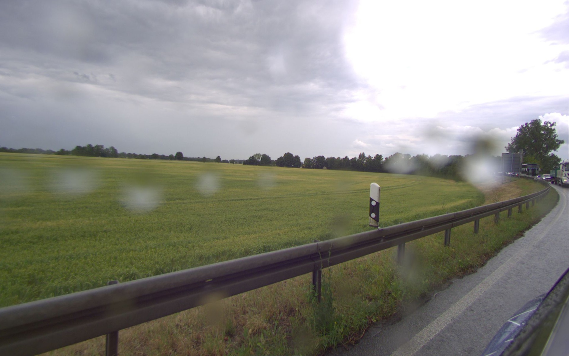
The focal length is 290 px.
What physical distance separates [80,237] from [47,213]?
5723mm

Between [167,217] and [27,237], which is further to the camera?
[167,217]

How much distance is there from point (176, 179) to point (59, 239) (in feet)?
115

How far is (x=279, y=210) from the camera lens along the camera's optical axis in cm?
1875

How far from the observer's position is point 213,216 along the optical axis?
1524cm

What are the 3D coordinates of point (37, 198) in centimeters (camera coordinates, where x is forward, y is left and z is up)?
(1851, 1530, -143)

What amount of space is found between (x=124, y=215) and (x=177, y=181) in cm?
2478

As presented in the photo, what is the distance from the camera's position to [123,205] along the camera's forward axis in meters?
17.1

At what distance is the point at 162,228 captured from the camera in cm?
1210

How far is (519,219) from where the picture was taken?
912cm

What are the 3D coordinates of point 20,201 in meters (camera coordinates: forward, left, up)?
(16.79, 14.85, -1.47)

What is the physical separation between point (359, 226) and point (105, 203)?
14.7 metres

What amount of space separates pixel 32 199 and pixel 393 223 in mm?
20829

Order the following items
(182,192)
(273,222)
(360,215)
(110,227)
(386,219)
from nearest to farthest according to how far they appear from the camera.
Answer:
(110,227)
(273,222)
(386,219)
(360,215)
(182,192)

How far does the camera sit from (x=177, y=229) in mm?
11974

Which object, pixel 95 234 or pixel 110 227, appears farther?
pixel 110 227

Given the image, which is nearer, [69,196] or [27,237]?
[27,237]

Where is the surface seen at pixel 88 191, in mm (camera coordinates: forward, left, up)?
(23180, 15124, -1302)

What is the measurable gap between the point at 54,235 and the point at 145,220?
11.8 ft

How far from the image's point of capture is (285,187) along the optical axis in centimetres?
3759

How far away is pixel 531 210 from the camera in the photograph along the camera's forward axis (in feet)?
37.6

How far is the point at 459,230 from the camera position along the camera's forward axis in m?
7.69

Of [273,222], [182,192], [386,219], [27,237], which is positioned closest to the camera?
[27,237]
